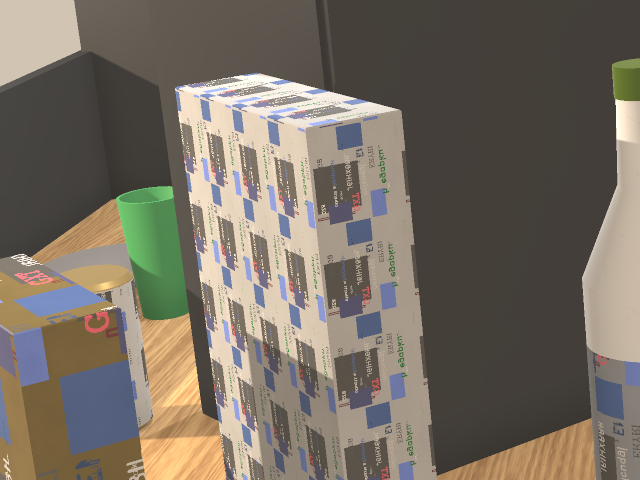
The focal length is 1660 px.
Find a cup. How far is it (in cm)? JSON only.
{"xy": [154, 251], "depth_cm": 153.0}
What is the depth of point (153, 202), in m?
1.514
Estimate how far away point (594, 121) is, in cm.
115.9
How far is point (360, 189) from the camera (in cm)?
87.1
